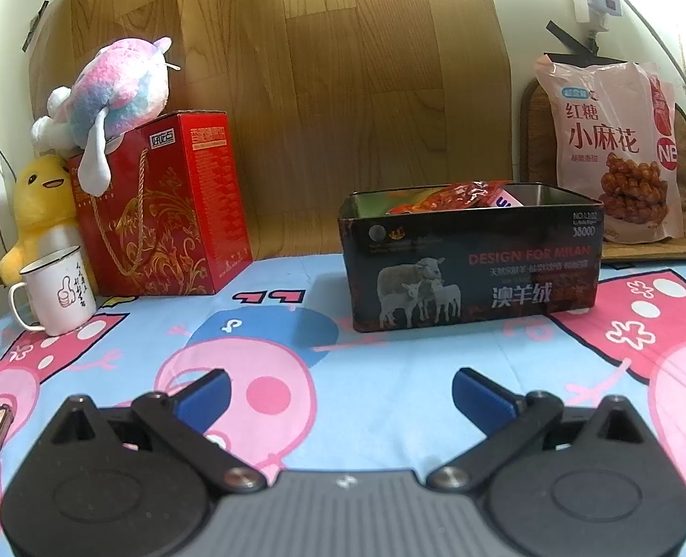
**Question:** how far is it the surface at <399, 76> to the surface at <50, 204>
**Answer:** 18.1 inches.

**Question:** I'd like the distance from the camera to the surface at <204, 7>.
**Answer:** 13.5 inches.

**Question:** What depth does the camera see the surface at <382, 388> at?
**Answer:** 7.7 inches.

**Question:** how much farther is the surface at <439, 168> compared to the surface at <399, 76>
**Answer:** 2.2 inches.

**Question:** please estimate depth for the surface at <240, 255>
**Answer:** 16.4 inches.

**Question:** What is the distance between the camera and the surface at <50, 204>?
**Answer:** 12.8 inches.

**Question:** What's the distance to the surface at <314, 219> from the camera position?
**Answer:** 18.1 inches.

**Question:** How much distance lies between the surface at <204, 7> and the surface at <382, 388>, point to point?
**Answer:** 19.6 inches.

